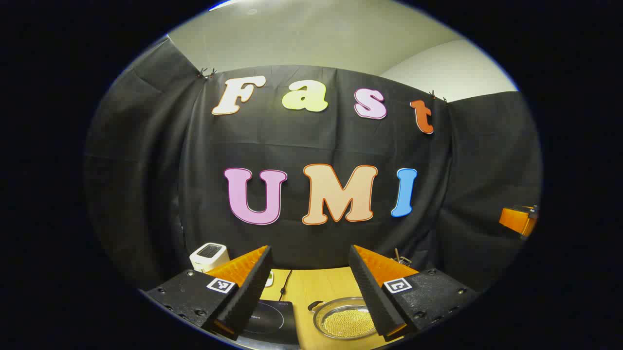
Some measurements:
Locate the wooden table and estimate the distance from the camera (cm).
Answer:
323,284, 55.5 cm
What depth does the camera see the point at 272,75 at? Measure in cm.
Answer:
around 70.3 cm
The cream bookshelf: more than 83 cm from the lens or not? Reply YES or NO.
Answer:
This image doesn't seem to have a cream bookshelf in it.
